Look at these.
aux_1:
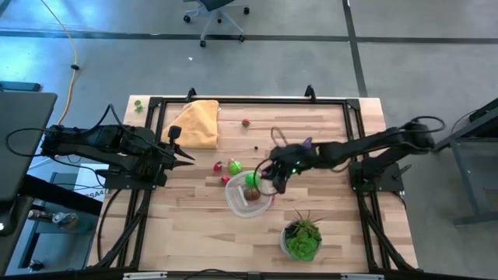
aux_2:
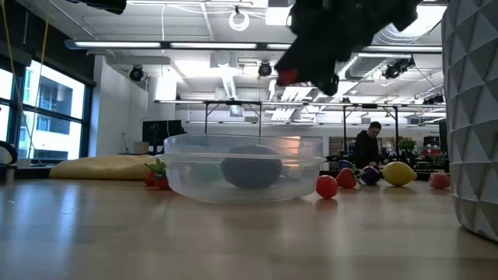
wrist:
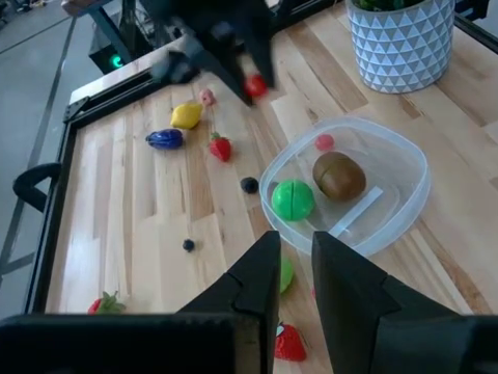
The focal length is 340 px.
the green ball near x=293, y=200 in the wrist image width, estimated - 0.050m
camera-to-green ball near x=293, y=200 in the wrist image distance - 0.375m
